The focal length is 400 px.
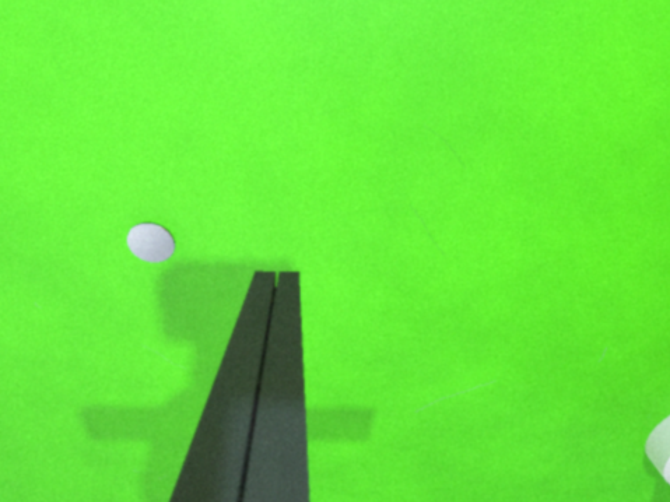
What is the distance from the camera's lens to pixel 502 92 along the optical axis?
16.2 cm

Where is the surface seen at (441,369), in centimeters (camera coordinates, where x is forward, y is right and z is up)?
(25.4, 6.4, -7.1)

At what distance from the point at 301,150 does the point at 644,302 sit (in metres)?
0.21

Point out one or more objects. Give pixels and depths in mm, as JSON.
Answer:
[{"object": "coin", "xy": [151, 242], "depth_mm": 185}]

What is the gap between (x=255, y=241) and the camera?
19.1cm

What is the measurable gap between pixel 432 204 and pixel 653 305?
0.15 meters

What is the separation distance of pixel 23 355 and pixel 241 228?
6.04 inches

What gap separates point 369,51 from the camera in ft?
0.49

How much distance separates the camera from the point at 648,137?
17.9 centimetres

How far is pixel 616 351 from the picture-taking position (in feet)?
0.84

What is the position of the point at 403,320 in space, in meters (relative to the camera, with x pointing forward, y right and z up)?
(0.229, 0.037, -0.038)

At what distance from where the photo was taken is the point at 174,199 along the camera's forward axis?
175 millimetres

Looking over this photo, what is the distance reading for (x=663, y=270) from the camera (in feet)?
0.73

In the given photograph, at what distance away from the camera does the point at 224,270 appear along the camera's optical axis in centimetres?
20.0
